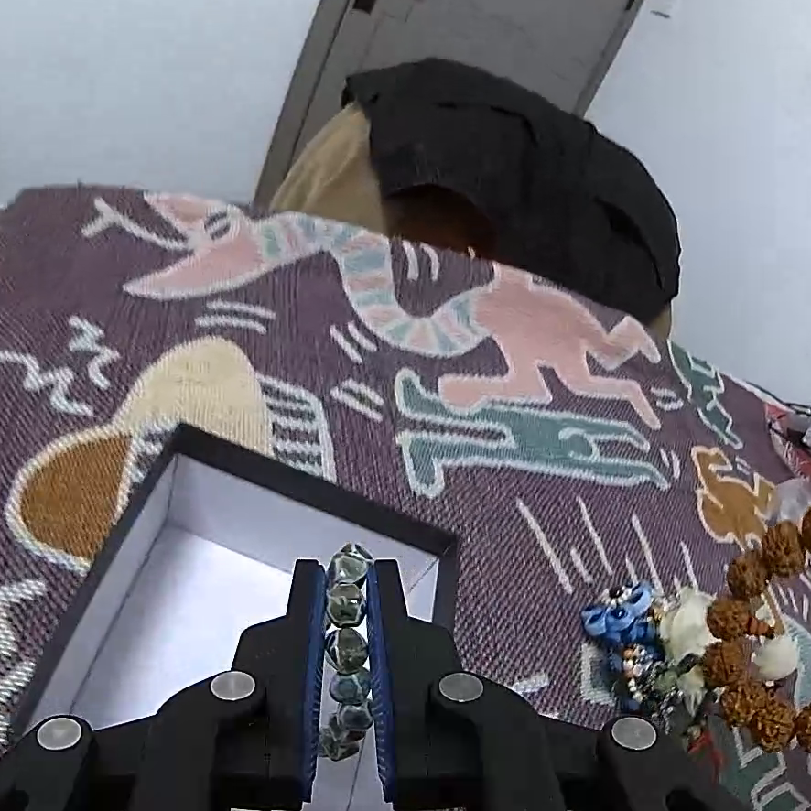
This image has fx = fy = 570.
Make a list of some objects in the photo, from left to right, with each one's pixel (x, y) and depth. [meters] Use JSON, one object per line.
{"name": "black jacket", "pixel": [566, 204], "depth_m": 0.606}
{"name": "blue figurine", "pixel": [626, 623], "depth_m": 0.229}

